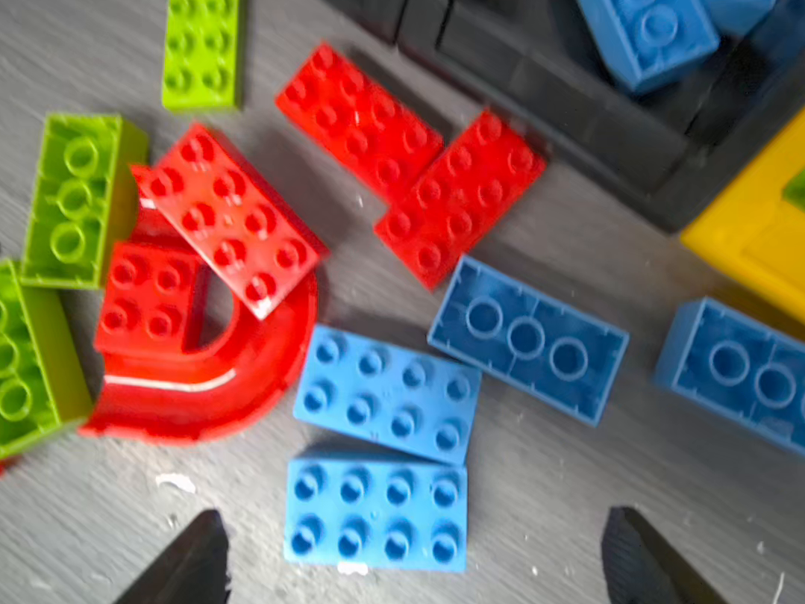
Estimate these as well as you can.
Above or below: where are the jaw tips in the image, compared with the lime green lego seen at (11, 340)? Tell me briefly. The jaw tips appear below the lime green lego seen at (11, 340) in the image.
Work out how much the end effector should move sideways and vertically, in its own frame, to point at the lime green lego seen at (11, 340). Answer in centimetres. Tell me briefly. You'd move 15.5 cm left and 2.9 cm down.
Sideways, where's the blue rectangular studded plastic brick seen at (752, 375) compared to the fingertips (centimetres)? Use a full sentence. Lining my fingers up with the blue rectangular studded plastic brick seen at (752, 375) takes a sideways move of 11.3 cm right.
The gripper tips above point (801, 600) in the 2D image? Yes.
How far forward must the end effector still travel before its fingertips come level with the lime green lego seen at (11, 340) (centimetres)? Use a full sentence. The gripper's remaining advance to be level with the lime green lego seen at (11, 340) is 9.5 cm.
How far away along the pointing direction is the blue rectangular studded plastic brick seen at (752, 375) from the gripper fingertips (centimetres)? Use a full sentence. The forward distance from the fingertips along the gripper's pointing direction to the blue rectangular studded plastic brick seen at (752, 375) is 7.0 cm.
